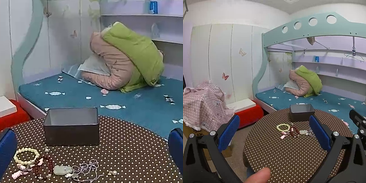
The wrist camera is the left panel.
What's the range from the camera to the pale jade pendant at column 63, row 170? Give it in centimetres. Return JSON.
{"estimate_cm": 39.4}
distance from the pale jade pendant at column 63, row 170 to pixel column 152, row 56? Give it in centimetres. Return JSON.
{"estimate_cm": 131.4}
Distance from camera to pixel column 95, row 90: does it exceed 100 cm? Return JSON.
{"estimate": true}
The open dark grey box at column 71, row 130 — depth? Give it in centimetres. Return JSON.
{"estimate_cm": 46.4}
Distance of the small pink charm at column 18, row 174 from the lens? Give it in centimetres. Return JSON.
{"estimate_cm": 37.4}
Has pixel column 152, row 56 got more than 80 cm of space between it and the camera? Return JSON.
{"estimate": true}
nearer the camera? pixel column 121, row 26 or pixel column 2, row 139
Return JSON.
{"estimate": "pixel column 2, row 139"}
